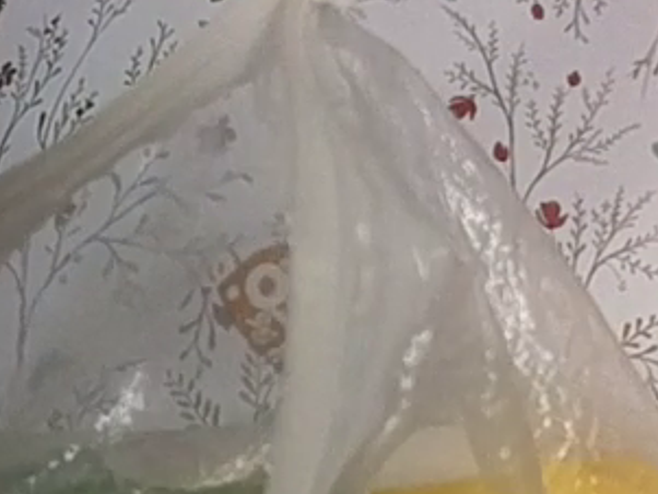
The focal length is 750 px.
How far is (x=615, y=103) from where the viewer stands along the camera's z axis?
0.286 metres

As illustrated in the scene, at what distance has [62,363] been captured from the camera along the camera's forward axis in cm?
28.7

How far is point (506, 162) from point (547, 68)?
0.047 metres

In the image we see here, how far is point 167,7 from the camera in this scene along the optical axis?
1.118 ft

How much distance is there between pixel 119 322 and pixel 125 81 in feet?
0.381

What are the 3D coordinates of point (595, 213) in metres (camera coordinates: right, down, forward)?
(0.102, -0.013, 0.273)

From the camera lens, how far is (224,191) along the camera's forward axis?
30.1 centimetres

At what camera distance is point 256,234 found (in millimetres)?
292

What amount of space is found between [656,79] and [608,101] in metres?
0.025

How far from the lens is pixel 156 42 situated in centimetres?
33.5

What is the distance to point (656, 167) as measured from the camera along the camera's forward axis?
27.5 cm

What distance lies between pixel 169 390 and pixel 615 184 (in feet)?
0.619

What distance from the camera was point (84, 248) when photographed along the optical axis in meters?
0.303

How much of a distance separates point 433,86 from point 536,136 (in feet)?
0.155

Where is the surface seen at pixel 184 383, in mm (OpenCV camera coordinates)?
(-54, 52, 275)

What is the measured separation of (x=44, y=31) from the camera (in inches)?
13.84

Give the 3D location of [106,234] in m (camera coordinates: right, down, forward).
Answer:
(-0.094, -0.005, 0.304)
